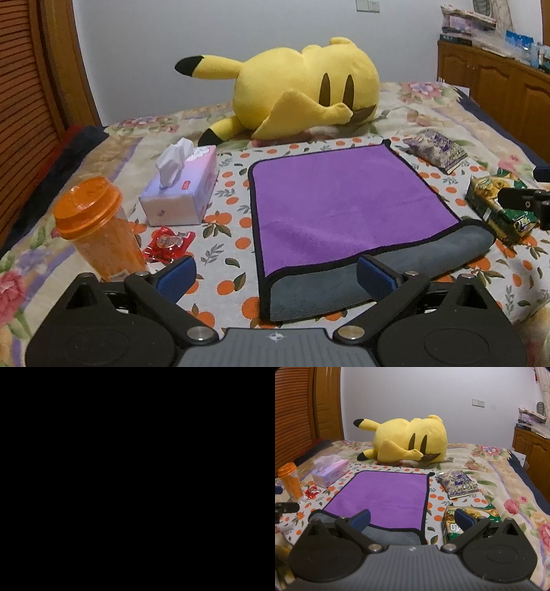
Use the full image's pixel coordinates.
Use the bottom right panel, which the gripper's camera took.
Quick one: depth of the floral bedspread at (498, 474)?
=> Around 53.4 centimetres.
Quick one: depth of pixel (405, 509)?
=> Around 32.8 centimetres.
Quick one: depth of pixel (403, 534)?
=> Around 23.7 centimetres.
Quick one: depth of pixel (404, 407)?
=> Around 146.9 centimetres.
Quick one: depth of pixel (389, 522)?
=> Around 28.8 centimetres.
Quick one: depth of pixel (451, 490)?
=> Around 37.6 centimetres.
